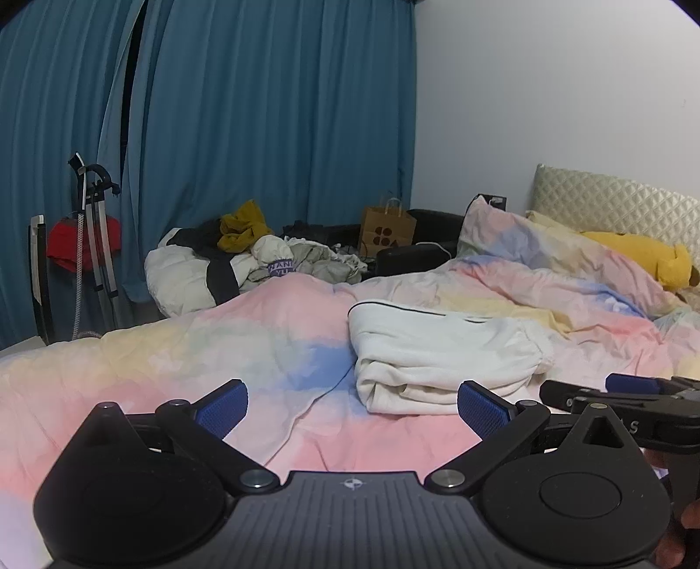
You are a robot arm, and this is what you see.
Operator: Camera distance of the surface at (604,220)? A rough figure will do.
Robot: 97 centimeters
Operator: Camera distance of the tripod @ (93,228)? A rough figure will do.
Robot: 111 centimeters
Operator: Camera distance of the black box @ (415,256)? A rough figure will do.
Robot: 139 centimeters
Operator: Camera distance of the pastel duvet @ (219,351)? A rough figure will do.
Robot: 57 centimeters
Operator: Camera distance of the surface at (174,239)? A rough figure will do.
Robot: 139 centimeters
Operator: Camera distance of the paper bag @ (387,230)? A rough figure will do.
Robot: 184 centimeters
